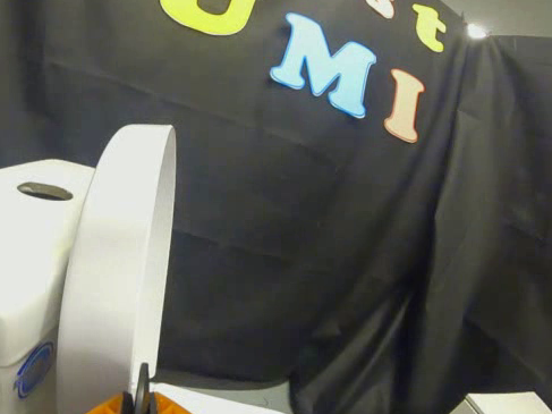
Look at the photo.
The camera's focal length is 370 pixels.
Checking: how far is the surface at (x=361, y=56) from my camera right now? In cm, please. ~112.9 cm.
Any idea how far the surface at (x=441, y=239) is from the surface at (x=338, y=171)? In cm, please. ~48.8 cm.
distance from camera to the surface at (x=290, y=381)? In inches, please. ~55.6 in.
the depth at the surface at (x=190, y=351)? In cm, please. ~117.0 cm.
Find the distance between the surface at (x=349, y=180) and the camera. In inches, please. ~47.4 in.
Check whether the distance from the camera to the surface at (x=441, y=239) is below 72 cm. No.
